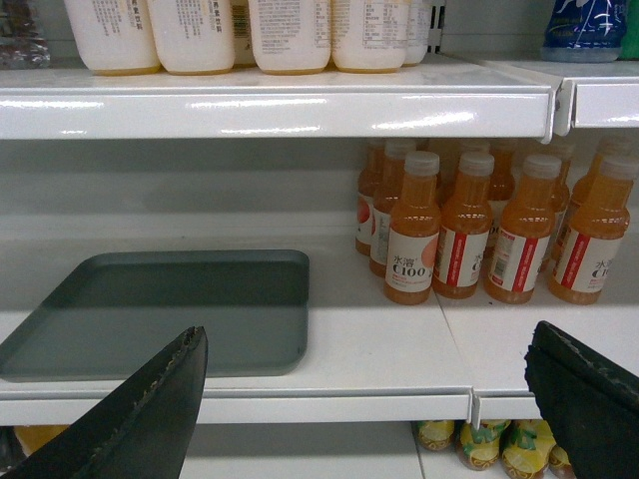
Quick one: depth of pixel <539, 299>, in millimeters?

Roughly 540 millimeters from the viewpoint.

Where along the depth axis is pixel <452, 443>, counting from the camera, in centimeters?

I'd estimate 64.2 centimeters.

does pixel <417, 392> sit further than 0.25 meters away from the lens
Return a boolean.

True

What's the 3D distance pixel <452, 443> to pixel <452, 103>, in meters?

Approximately 0.579 meters.

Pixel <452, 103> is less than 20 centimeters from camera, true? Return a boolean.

False

